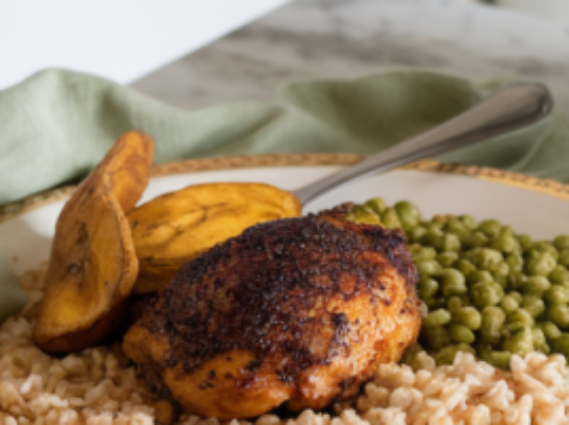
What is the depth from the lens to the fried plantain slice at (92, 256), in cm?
79.9
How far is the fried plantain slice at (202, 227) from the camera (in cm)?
84.1
